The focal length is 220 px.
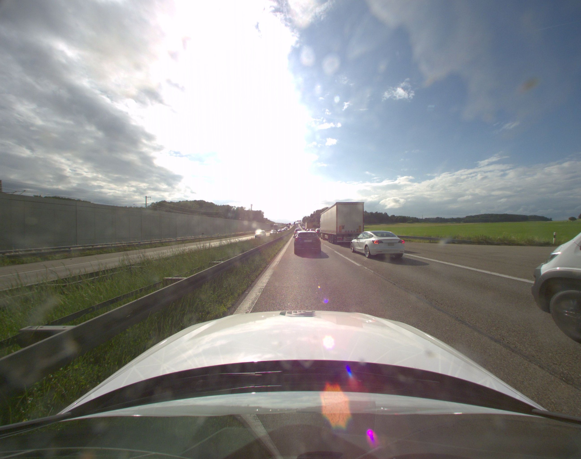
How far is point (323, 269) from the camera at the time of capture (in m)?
8.36

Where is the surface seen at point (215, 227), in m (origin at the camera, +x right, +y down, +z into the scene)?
(-23.88, -0.34, 65.42)

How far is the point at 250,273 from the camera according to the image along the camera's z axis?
7.07m

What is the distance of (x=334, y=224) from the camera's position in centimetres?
2093

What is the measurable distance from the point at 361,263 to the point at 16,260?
73.3 feet

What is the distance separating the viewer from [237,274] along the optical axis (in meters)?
5.84

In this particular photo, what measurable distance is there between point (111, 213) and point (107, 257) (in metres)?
16.3

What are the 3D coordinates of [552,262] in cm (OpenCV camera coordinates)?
(376, 49, 317)

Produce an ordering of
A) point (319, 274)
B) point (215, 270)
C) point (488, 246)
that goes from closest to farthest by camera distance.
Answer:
point (215, 270), point (319, 274), point (488, 246)

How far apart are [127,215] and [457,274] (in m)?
38.9

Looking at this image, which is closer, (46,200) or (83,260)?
(83,260)

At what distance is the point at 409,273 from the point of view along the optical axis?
734 centimetres

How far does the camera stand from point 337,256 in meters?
12.1

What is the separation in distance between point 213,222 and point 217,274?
6295 cm

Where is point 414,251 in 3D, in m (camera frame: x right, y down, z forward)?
(7.93, 1.50, 14.40)

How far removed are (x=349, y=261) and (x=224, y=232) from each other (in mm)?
57349

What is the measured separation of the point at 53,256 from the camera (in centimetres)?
1681

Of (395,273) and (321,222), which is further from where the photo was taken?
(321,222)

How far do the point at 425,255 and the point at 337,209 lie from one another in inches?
370

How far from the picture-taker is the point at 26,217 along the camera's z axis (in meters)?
19.9

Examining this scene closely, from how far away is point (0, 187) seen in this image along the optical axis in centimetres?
4313

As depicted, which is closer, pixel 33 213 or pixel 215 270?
pixel 215 270

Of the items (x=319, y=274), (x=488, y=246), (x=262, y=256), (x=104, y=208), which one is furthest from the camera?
(x=104, y=208)
